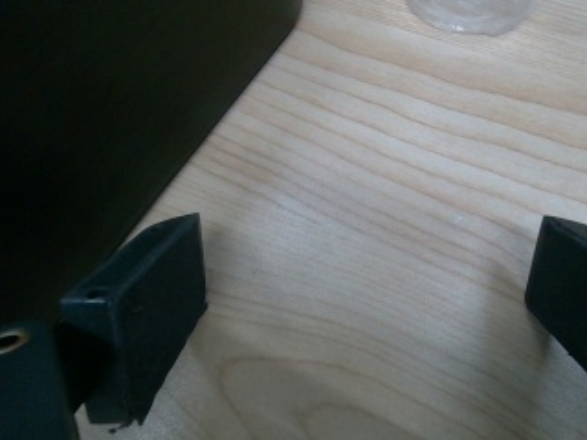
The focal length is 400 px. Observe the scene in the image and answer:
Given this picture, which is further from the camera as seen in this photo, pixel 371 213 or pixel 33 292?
pixel 371 213

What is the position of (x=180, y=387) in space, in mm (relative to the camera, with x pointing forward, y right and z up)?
(95, -26, -39)

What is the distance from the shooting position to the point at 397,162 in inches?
4.65

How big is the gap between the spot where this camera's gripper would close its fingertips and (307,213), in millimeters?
16

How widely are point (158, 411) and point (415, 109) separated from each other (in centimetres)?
11.2

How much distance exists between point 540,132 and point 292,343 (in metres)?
0.10

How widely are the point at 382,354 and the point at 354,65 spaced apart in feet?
0.32

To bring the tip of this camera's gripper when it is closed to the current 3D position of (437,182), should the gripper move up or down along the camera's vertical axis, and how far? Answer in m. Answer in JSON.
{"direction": "up", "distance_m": 0.017}

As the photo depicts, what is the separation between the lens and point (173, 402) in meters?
0.09

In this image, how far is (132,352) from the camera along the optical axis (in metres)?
0.06

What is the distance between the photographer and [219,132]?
0.421 feet

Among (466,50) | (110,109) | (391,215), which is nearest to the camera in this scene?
(110,109)

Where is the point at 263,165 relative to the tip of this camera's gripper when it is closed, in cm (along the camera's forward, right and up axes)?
(1.0, -2.7, 2.3)

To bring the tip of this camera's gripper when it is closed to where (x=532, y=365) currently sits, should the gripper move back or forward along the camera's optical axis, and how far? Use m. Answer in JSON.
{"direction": "back", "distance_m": 0.022}

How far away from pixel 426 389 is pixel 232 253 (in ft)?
0.19

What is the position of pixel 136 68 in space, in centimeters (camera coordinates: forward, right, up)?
(9.1, -3.4, 3.4)

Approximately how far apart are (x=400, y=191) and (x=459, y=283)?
3.1 cm

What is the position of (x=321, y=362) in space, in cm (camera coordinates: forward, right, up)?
(9.4, 0.7, -3.4)

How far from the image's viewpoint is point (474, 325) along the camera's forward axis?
0.309 ft

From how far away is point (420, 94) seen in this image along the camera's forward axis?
0.425 feet

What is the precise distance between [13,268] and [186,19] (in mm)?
67

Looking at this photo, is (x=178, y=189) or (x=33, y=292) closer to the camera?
(x=33, y=292)

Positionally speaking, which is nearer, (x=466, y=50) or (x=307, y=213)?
(x=307, y=213)

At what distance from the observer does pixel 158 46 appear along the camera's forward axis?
94mm

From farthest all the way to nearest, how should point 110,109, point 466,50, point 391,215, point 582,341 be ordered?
1. point 466,50
2. point 391,215
3. point 110,109
4. point 582,341

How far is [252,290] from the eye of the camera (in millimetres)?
104

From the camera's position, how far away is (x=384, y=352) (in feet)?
0.31
